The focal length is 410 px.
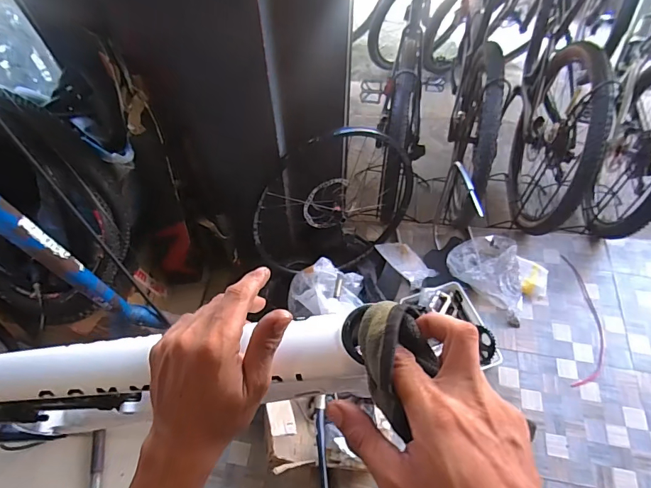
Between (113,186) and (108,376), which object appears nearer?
(108,376)

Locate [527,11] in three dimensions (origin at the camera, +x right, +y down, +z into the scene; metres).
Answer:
(1.064, -1.229, 2.166)

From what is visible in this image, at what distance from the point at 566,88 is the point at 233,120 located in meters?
1.351

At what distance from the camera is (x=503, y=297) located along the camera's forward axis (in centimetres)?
154.1

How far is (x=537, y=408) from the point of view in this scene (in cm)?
136.9

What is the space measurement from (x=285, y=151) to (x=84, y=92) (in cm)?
58.0

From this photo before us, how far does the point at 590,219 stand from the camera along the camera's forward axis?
178.0 cm

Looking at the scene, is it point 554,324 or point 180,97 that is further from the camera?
point 554,324

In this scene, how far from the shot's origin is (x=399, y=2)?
243.6 cm

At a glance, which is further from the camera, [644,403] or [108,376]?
[644,403]

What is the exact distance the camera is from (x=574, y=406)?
1369 millimetres

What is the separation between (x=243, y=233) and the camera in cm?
141.5

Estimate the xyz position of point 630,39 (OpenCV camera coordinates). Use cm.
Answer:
(135.1, -90.8, 182.1)

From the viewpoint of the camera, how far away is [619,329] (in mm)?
1519

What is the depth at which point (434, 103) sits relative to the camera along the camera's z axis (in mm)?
2181

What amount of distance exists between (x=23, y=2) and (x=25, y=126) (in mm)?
313

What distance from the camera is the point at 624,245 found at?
1704mm

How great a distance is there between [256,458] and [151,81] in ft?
3.743

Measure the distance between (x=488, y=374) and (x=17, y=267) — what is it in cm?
163.4

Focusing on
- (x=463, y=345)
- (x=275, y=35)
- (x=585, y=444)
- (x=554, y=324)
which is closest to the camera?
(x=463, y=345)

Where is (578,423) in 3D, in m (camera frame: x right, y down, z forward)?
(0.831, 0.590, 1.350)

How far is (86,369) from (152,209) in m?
0.945

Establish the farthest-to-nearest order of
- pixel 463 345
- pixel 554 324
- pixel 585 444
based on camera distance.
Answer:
pixel 554 324
pixel 585 444
pixel 463 345
